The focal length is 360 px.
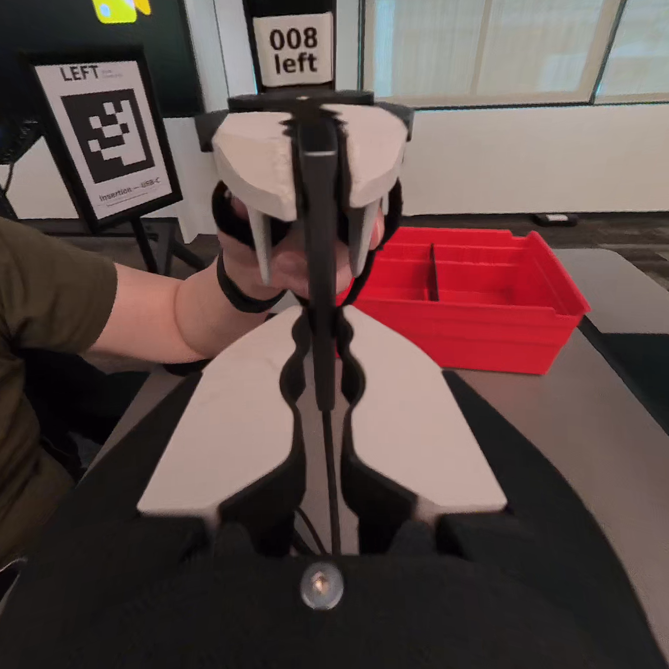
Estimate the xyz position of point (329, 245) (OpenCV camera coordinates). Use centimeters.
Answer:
(-0.2, -2.6, 10.4)

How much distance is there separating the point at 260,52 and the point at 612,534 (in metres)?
0.42

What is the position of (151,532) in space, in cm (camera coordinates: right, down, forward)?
(-3.0, 3.3, 6.0)

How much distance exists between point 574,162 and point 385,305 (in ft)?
9.97

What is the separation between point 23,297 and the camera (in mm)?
331

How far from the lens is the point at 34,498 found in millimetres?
369

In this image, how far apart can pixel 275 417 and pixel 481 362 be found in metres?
0.41

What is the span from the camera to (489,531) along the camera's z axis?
6.1 cm

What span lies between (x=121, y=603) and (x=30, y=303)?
39.1cm

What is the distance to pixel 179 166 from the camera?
8.101ft

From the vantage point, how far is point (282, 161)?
9.7 centimetres

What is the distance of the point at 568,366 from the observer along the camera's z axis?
0.46m

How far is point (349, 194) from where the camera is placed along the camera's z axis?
3.65 inches

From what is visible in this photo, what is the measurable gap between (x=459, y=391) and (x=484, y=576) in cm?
4.4

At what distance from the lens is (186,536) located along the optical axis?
0.196ft

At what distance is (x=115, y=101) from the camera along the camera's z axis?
2.332 feet

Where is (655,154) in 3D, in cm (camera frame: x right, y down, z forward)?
(224.7, -126.6, 257.6)
